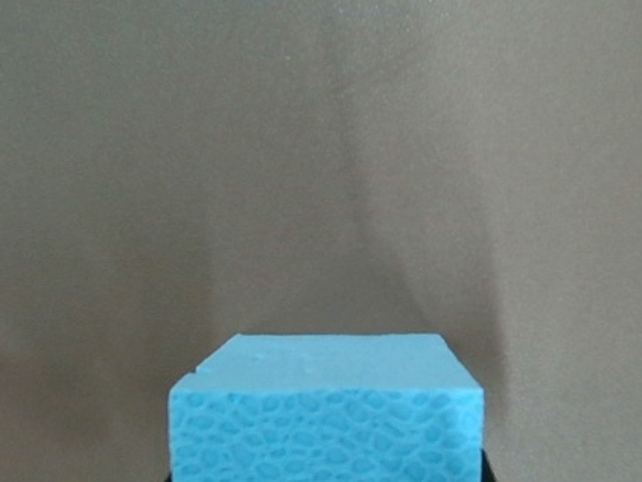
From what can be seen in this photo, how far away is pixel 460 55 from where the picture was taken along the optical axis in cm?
16.5

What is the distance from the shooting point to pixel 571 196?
0.537 ft

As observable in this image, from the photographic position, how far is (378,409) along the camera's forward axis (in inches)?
4.24

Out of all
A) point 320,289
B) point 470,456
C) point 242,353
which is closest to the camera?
point 470,456

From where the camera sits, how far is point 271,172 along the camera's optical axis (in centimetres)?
16.9

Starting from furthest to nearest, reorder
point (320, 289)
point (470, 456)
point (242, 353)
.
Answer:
point (320, 289) > point (242, 353) > point (470, 456)

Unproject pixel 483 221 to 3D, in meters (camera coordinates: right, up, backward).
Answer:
(0.046, 0.006, -0.165)

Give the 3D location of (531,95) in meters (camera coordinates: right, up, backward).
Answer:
(0.060, 0.041, -0.164)

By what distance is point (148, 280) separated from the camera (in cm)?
17.2

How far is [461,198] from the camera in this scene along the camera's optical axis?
166 millimetres

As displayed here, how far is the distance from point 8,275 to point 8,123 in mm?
43

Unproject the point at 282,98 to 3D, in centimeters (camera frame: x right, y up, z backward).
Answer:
(-1.0, 4.0, -16.9)

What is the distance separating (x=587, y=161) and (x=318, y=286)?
0.085 meters

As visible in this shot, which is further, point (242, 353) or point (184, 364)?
point (184, 364)

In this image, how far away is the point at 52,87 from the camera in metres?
0.173

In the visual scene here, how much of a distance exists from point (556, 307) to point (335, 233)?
0.067m

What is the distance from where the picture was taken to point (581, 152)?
0.535 ft

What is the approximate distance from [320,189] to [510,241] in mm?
56

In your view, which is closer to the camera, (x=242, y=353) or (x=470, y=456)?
(x=470, y=456)

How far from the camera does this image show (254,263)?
170mm

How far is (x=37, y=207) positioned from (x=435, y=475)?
0.132 metres

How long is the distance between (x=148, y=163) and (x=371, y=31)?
7.3cm
